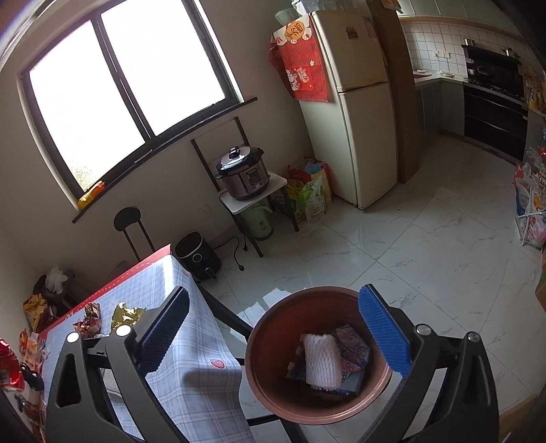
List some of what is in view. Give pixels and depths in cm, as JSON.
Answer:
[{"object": "round brown plastic bin", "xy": [273, 402], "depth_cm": 24.9}]

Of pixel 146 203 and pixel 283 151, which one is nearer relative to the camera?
pixel 146 203

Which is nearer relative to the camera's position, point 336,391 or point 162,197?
point 336,391

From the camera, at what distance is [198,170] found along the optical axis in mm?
1357

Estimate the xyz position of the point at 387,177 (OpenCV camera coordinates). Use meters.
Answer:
(0.874, -0.374, 1.388)

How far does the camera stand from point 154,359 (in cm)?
6.6

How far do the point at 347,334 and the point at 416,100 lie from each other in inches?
67.50

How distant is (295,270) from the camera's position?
128.6cm

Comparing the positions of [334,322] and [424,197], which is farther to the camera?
[424,197]

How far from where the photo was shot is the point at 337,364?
34.0 cm

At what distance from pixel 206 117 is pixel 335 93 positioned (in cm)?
88.3

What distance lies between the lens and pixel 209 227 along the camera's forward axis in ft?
5.261

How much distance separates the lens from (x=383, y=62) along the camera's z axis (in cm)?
88.1

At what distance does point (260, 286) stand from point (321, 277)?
0.379 metres

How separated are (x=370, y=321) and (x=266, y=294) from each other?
1.194 metres

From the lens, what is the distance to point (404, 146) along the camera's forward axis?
4.208 feet

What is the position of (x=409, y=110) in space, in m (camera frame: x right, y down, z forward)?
(1.028, -0.867, 1.142)

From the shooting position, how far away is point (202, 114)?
129.8 cm
